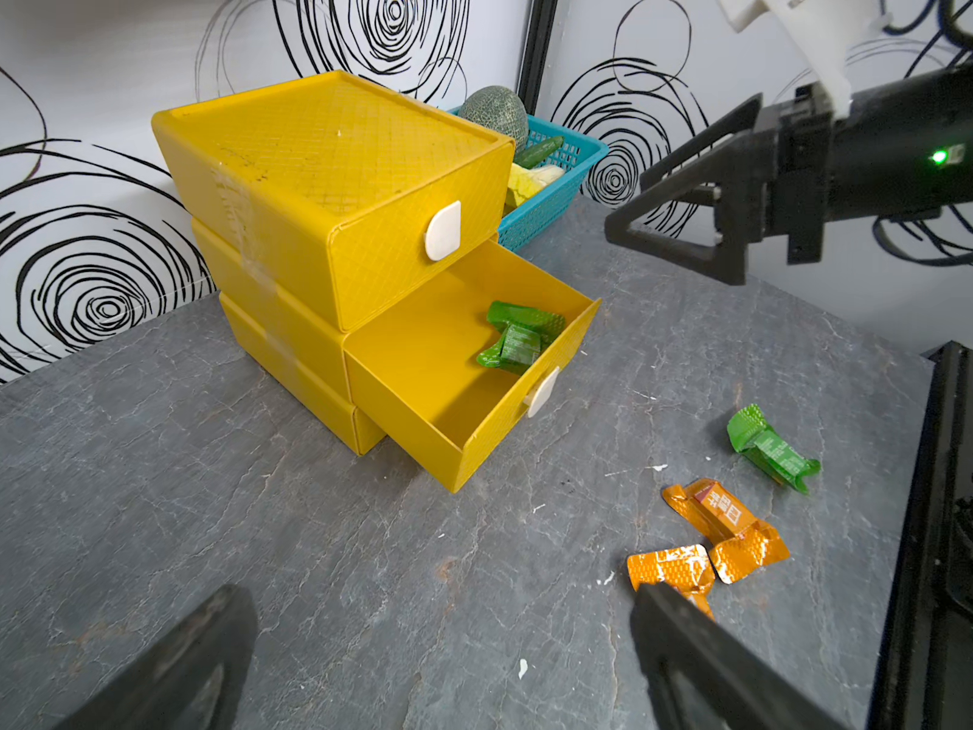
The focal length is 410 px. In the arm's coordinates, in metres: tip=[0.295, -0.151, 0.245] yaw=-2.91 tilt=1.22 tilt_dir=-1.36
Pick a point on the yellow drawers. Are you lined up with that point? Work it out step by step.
Yellow drawers: at (342, 207)
Going straight down, the gripper lands at: (418, 715)
Offset right in the image ≈ -0.058 m
Offset up in the image ≈ 0.201 m
Image right, in the arm's axes = (cos(yaw), sin(yaw)) = (cos(-2.91), sin(-2.91)) = (-0.973, -0.230)
Image up, in the arm's axes = (-sin(yaw), cos(yaw)) = (0.230, -0.973)
Move = offset right · image right + offset up · image up = -0.058 · (-0.973, -0.230) + 0.201 · (0.230, -0.973) = (0.103, -0.182) m
New position = tip + move = (0.295, -0.151) + (0.103, -0.182) = (0.398, -0.333) m
Length of the move = √(0.103² + (-0.182)²) = 0.209 m
Lined up (within 0.02 m)? 0.209 ≥ 0.02, so no
